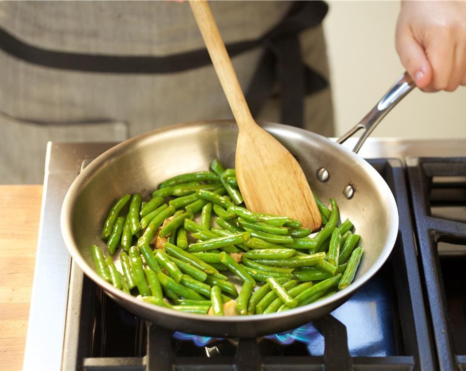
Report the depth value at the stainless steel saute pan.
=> Roughly 765 millimetres.
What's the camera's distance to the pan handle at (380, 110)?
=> Roughly 729 millimetres.
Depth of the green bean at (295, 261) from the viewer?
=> Roughly 665 millimetres.
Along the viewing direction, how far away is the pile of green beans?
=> Roughly 674 millimetres.
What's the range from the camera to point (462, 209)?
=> Roughly 773 millimetres.
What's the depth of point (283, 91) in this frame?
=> Roughly 927 millimetres.
